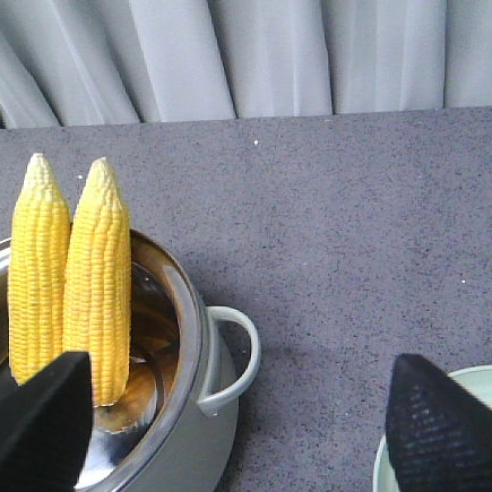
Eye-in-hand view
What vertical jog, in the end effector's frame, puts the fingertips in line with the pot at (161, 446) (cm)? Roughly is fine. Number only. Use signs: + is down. 15
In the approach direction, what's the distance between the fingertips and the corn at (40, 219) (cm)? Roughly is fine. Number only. 28
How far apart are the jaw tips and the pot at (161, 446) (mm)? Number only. 226
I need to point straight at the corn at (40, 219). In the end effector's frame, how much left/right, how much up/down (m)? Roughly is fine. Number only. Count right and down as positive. [-0.14, 0.05]
